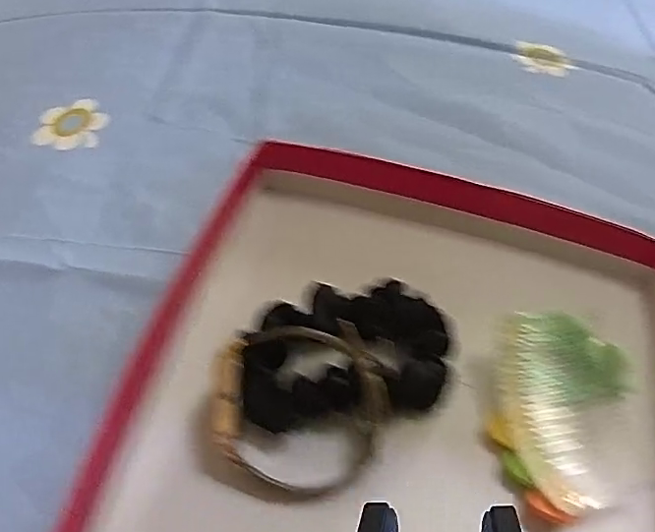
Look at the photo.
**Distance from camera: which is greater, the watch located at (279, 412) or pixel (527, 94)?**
pixel (527, 94)

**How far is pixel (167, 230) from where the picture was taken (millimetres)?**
281 millimetres

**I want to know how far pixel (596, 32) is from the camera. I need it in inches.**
17.9 inches

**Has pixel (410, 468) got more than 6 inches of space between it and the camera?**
yep

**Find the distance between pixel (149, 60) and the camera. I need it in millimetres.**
375 millimetres

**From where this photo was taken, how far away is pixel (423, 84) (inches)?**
14.7 inches

